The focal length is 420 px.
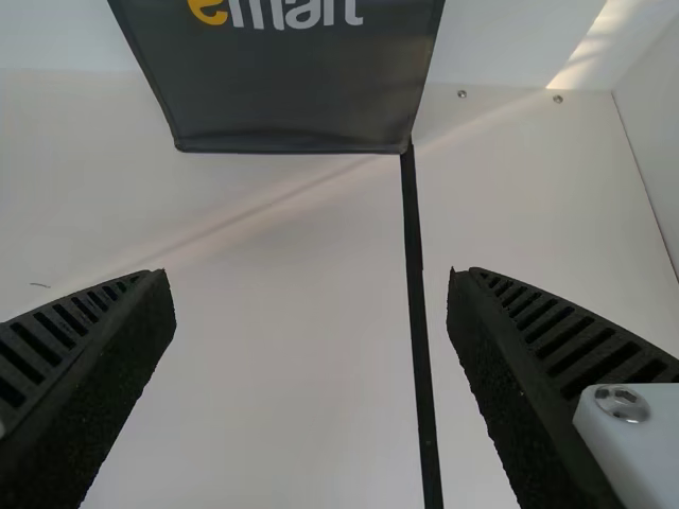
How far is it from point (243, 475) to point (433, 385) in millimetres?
198

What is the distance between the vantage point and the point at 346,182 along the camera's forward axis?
0.514m

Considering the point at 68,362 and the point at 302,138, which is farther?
the point at 302,138

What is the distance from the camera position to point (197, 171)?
0.511 m

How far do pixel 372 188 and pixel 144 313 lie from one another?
1.425 feet

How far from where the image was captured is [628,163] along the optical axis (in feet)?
1.806

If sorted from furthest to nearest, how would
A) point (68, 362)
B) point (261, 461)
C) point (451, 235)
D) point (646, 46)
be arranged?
point (646, 46) > point (451, 235) > point (261, 461) > point (68, 362)

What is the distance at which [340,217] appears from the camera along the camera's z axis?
0.493 metres

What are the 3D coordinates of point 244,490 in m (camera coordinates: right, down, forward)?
(-0.086, 0.212, 0.370)

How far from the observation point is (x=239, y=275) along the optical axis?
1.497 feet

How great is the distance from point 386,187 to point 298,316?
0.194 metres

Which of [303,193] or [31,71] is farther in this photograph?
[31,71]

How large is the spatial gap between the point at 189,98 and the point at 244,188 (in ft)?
0.379

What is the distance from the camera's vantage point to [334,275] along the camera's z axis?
462 millimetres

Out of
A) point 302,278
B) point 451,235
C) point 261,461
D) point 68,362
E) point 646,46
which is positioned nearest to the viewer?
point 68,362

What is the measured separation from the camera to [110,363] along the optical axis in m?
0.082

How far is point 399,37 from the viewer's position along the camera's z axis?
38.1 cm

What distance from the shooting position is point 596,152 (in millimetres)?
555

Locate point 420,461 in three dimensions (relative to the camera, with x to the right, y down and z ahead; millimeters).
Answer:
(75, 194, 387)

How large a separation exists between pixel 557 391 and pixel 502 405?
1.4 centimetres

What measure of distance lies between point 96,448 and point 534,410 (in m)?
0.079

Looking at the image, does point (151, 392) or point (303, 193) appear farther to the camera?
point (303, 193)

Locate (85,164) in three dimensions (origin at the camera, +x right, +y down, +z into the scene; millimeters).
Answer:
(-314, -110, 508)
